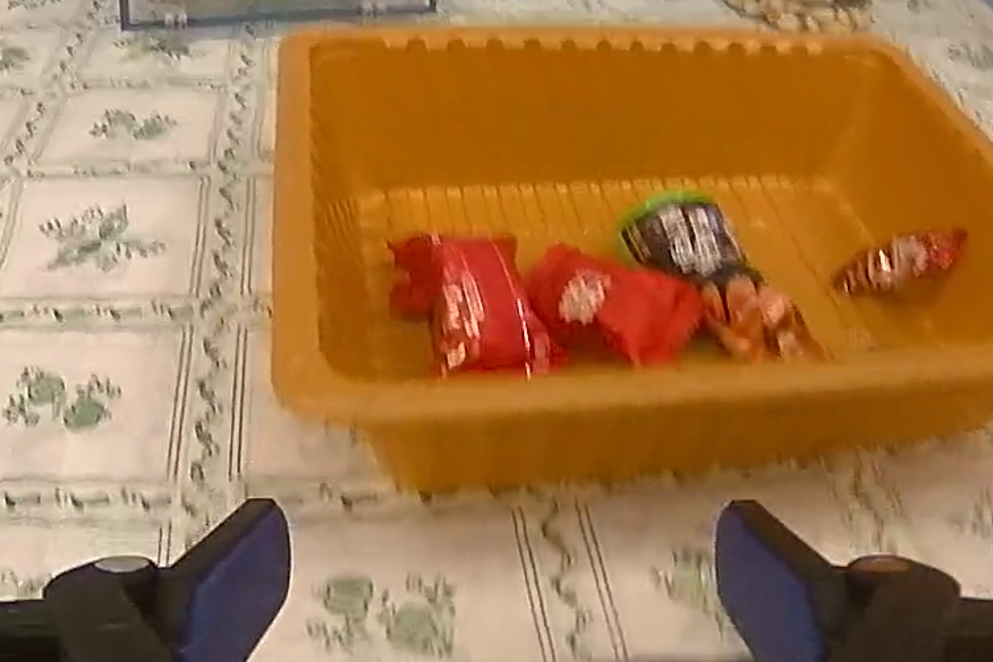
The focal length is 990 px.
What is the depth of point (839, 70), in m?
0.419
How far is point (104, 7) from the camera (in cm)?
54.2
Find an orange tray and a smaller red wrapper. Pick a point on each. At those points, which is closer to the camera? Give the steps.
Orange tray: pixel (828, 148), depth ≈ 43.3 cm
Smaller red wrapper: pixel (645, 316), depth ≈ 32.0 cm
Depths: 32.0 < 43.3
Answer: smaller red wrapper
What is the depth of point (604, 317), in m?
0.319
